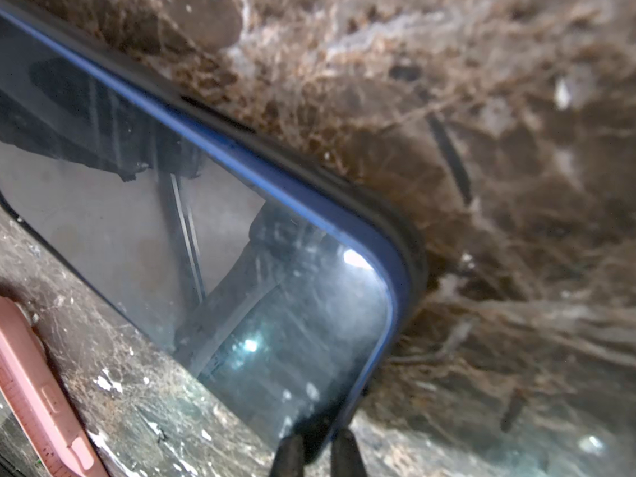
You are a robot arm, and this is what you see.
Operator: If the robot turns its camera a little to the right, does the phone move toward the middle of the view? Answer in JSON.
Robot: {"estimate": "no"}
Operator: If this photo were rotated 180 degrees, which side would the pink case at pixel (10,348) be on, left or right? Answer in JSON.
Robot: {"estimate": "right"}
